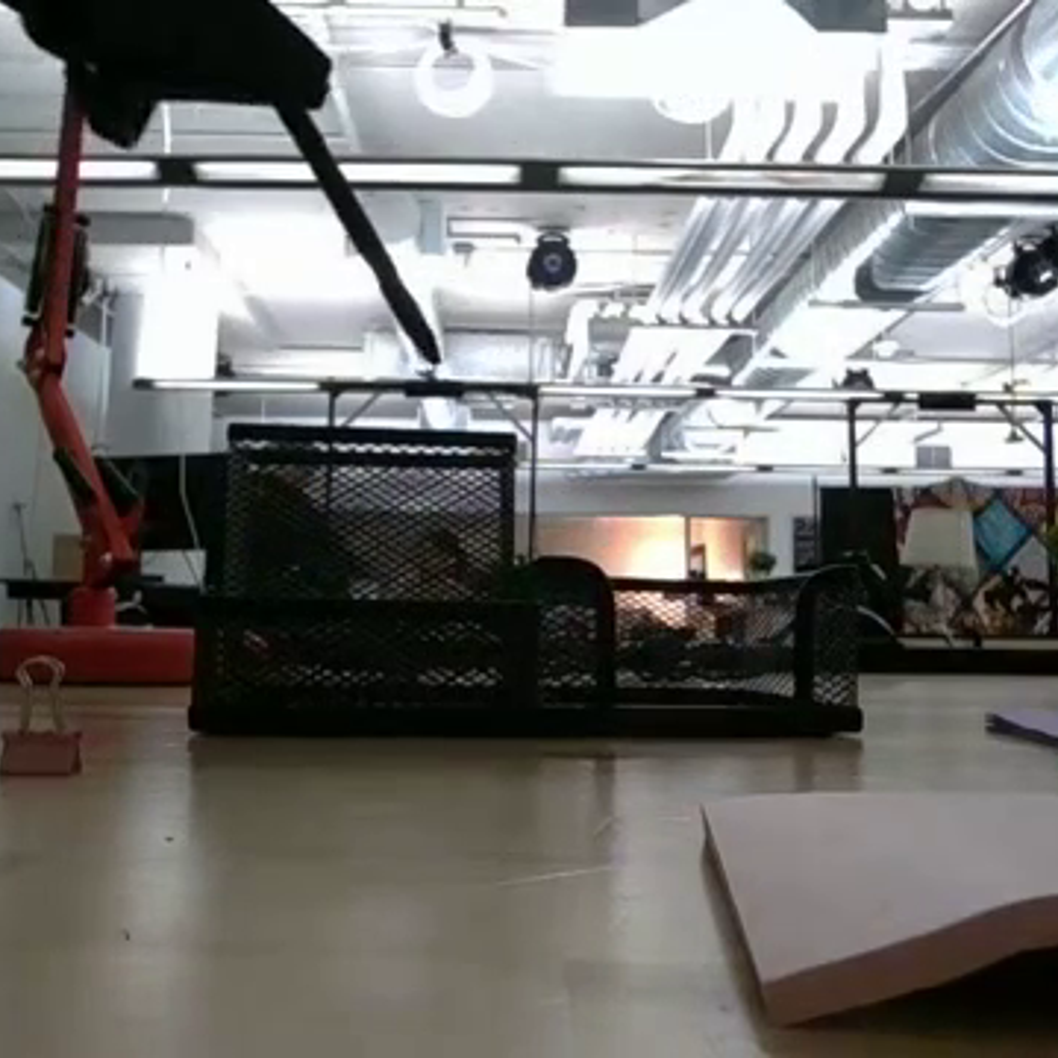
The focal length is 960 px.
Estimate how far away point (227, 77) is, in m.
0.349
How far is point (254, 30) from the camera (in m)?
0.330
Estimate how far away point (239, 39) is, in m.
0.329
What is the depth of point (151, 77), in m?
0.347
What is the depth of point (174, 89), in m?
0.355
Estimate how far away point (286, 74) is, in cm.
33.8
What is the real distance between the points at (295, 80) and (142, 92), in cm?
6.3
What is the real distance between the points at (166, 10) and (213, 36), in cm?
1.6
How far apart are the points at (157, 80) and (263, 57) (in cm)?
4.5
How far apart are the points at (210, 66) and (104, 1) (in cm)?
4.2
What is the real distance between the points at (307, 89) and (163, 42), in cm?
5.3
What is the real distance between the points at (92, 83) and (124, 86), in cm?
4.8
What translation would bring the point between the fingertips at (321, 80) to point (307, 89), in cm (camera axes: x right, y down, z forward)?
-0.6, 0.2, 0.3
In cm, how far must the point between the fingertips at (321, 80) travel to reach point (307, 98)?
0.9
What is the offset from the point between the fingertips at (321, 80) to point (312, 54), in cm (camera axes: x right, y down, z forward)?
-0.1, -0.5, -1.0
